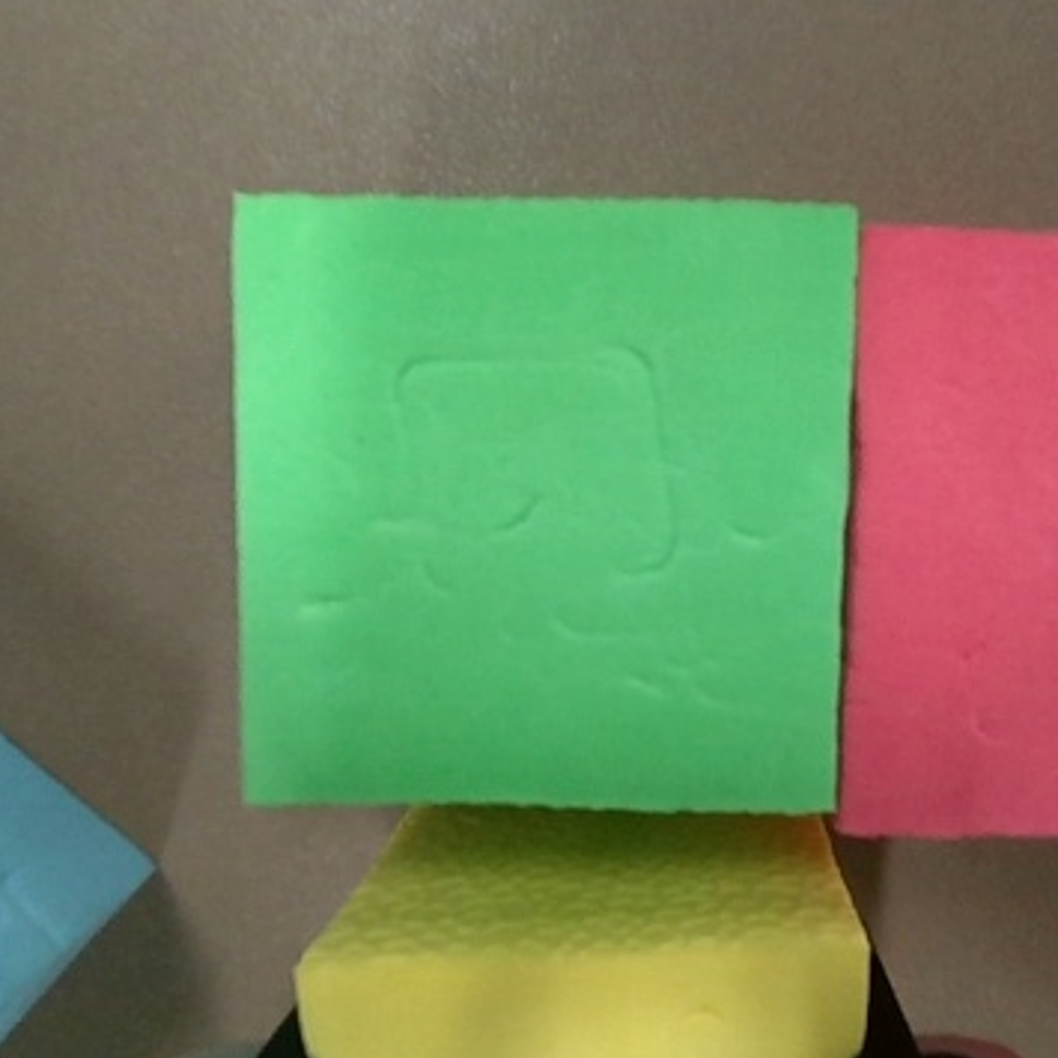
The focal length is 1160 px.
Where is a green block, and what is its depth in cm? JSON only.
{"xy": [546, 427], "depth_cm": 11.3}
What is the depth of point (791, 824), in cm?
14.3
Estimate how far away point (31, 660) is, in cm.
17.3
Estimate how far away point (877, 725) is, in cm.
11.6
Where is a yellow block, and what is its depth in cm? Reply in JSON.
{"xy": [579, 1023], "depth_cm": 11.7}
